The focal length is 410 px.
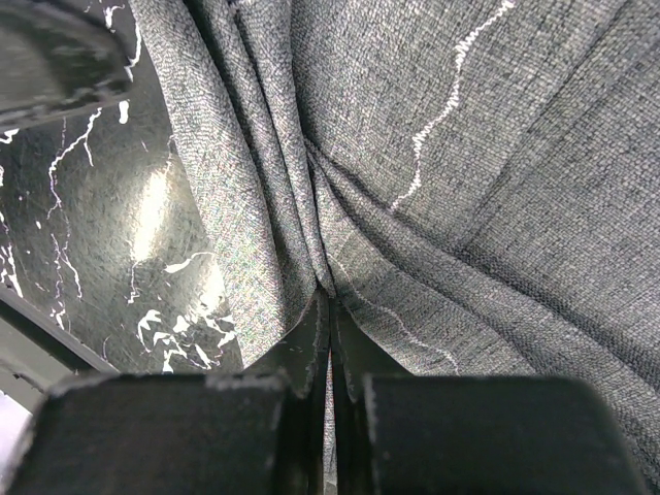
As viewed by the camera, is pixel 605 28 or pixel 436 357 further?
pixel 436 357

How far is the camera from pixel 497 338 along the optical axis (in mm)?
122

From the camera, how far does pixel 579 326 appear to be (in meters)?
0.119

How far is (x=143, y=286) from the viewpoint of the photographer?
0.660 feet

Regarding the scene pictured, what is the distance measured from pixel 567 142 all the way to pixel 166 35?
0.106 metres

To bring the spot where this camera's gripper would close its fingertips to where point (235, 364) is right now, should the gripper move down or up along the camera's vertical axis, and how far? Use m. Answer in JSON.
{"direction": "down", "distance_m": 0.038}

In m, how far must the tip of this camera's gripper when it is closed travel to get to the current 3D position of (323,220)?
0.038

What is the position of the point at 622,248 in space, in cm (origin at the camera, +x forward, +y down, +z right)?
(10.6, -0.1, 7.7)

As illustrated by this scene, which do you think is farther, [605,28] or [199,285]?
[199,285]

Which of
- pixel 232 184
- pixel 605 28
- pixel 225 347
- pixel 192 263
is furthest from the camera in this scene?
pixel 225 347

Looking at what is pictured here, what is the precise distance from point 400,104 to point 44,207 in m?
0.190

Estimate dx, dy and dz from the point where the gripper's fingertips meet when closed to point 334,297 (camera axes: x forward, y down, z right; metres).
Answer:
(-0.012, -0.004, 0.002)

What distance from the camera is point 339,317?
117 millimetres

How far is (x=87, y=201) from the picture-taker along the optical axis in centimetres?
18.5

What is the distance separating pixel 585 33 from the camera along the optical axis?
0.273ft

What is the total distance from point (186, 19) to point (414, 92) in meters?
0.061

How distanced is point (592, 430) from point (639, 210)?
0.304 ft

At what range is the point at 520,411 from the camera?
32mm

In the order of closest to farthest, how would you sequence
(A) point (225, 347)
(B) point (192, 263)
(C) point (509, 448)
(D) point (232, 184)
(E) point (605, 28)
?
(C) point (509, 448), (E) point (605, 28), (D) point (232, 184), (B) point (192, 263), (A) point (225, 347)

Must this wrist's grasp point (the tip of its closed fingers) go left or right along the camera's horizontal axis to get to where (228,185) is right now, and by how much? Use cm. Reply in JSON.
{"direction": "left", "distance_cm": 3.0}

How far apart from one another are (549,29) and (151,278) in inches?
7.28

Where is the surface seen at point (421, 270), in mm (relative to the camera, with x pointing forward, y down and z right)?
(123, 6, 26)

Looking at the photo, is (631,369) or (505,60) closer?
(505,60)

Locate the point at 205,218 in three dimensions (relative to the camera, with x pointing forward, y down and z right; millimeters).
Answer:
(133, -11, -42)

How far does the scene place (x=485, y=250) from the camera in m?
0.118

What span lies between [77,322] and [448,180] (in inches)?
9.59

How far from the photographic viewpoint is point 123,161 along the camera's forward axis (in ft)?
0.535
